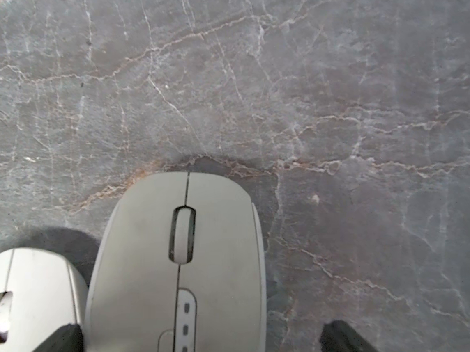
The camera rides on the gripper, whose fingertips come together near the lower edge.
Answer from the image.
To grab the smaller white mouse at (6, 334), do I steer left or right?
left
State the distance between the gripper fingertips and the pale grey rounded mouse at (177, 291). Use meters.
about 0.021 m
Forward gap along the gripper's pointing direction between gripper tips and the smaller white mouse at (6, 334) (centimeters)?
about 0.7 cm
